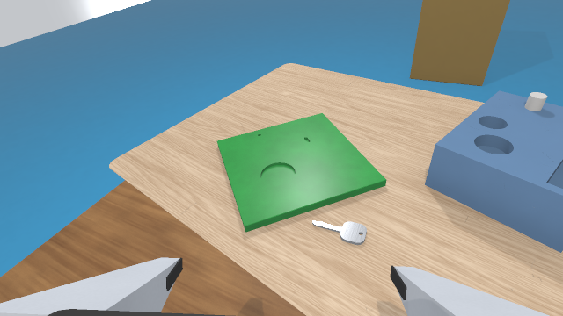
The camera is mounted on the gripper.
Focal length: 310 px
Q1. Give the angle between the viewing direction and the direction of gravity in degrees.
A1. 52 degrees

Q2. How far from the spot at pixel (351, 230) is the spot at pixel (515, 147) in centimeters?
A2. 17 cm

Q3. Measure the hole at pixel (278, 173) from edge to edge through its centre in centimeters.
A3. 4 cm

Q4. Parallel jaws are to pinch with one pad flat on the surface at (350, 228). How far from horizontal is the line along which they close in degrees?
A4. 90 degrees

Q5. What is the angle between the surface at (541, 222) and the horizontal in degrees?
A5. 90 degrees

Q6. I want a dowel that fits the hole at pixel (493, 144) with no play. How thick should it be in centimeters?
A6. 3 cm

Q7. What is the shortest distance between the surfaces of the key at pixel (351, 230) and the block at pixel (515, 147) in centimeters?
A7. 9 cm

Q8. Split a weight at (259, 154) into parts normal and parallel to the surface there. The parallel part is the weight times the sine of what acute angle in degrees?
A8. 0 degrees

